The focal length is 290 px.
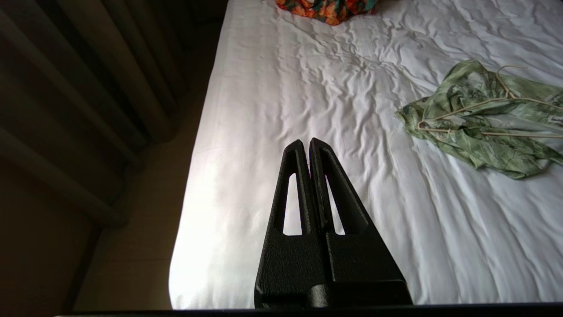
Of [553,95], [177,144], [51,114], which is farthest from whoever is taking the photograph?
[177,144]

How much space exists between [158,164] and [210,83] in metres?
0.620

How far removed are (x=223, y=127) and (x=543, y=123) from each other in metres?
0.740

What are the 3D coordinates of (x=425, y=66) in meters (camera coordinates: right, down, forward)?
(0.418, -0.277, 0.818)

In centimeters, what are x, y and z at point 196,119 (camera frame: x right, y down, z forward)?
(-44.6, -22.1, 150.2)

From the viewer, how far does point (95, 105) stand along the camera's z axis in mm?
993

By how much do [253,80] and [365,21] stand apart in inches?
18.39

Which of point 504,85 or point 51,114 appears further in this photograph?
point 51,114

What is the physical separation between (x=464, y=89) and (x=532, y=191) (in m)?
0.266

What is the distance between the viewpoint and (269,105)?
0.787 metres

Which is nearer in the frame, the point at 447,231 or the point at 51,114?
the point at 447,231

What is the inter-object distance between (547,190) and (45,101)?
4.000 ft

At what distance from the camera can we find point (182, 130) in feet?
4.751

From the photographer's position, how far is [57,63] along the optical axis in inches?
32.48

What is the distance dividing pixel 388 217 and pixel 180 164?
1.001 metres

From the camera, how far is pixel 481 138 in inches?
23.49

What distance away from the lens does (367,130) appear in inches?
27.88

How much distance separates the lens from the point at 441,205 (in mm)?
571

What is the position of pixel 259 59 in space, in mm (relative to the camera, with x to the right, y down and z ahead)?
(-69, -328, 912)

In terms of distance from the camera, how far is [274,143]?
2.328 ft

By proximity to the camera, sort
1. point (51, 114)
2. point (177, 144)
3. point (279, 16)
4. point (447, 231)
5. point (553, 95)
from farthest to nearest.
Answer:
point (177, 144), point (279, 16), point (51, 114), point (553, 95), point (447, 231)

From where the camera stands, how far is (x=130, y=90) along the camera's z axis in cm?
114.1

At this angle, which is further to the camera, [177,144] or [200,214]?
[177,144]
